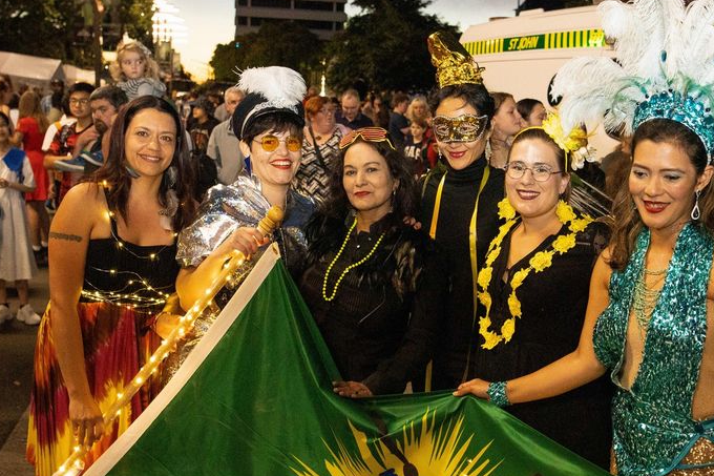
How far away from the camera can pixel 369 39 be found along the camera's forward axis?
31841mm

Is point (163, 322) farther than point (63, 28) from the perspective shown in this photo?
No

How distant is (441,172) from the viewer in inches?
165

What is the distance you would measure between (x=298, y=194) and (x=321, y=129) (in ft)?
13.4

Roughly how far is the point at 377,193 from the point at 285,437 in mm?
991

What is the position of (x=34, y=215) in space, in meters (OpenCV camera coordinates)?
(-3.50, -0.24, 9.37)

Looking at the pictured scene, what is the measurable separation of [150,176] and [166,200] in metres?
0.13

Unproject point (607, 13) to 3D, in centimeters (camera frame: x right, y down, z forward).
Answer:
(83, -74, 272)

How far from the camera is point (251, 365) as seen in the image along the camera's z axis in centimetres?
296

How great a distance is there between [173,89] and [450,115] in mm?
29503

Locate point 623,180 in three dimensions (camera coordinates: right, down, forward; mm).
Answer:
(966, -210, 2983)

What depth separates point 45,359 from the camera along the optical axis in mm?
3394

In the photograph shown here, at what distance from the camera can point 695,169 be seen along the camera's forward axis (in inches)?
96.8

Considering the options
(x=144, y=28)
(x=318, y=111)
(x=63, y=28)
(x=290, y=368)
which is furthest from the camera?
(x=144, y=28)

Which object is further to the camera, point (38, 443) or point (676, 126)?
point (38, 443)

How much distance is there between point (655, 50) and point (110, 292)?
2.17 metres

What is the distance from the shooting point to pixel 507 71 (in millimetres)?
9858

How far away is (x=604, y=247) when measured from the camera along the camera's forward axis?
302cm

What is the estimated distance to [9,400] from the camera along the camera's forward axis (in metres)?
5.91

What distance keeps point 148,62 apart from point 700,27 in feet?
19.1

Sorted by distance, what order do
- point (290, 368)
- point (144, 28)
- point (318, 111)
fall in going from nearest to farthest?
point (290, 368)
point (318, 111)
point (144, 28)

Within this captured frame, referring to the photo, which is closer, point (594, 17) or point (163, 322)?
point (163, 322)

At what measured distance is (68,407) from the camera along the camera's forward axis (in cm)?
333
